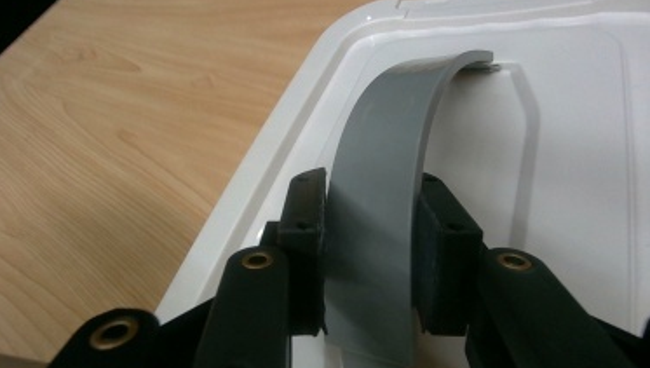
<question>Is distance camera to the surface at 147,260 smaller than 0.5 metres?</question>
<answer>Yep</answer>
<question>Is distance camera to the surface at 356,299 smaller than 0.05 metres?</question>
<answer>Nope</answer>
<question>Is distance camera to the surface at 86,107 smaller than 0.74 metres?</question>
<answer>Yep</answer>
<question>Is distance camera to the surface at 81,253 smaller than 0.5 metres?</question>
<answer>Yep</answer>
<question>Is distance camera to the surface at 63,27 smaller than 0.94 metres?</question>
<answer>Yep</answer>
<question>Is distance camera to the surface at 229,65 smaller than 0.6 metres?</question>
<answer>Yep</answer>
